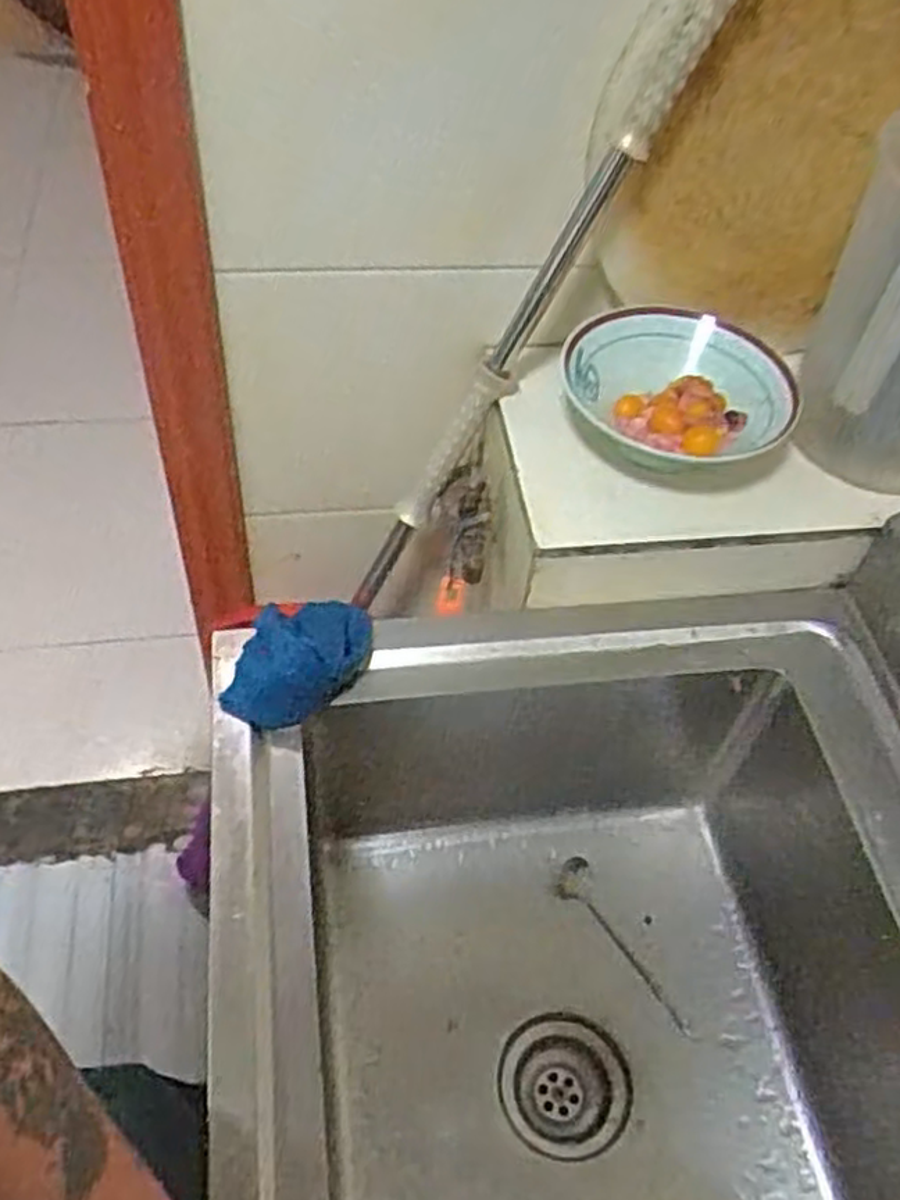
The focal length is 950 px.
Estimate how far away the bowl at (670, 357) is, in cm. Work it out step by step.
Edge pixels: (562, 389), (798, 389)
Physical size ≈ 20.8 cm
Size in the image = 798 - 562 = 236 px
Distance from the camera = focal length · physical size / size in the image = 950 · 20.8 / 236 = 83.7 cm
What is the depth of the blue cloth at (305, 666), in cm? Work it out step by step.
Edge pixels: (234, 665), (368, 665)
Physical size ≈ 10.6 cm
Size in the image = 368 - 234 = 134 px
Distance from the camera = focal length · physical size / size in the image = 950 · 10.6 / 134 = 75.1 cm
